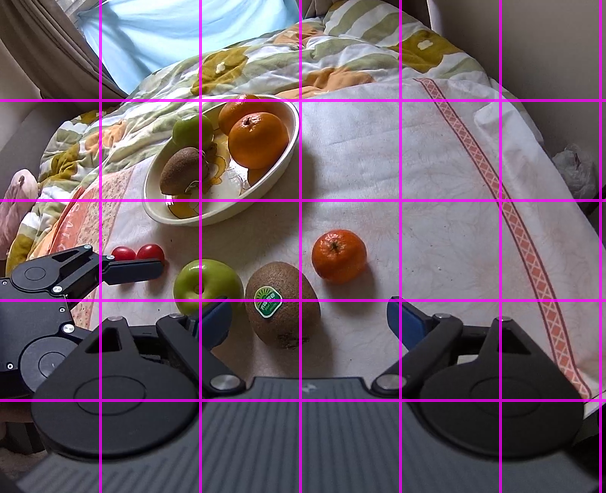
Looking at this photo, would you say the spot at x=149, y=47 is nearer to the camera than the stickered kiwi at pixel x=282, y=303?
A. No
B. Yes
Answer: A.
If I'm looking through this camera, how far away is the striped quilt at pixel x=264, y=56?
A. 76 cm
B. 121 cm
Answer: A.
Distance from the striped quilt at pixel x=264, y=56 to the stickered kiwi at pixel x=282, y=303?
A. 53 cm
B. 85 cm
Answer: B.
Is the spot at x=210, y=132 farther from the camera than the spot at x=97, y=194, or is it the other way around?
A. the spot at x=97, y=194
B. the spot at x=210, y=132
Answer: A.
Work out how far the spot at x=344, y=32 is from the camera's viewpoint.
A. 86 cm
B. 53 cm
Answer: A.
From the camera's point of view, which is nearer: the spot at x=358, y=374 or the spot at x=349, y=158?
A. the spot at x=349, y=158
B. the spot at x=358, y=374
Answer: B.
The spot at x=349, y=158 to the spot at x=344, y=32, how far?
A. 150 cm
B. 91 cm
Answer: B.
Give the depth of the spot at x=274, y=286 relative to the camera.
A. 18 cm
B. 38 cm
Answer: A.
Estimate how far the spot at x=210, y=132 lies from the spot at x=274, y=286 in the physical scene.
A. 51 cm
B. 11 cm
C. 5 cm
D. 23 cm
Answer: D.
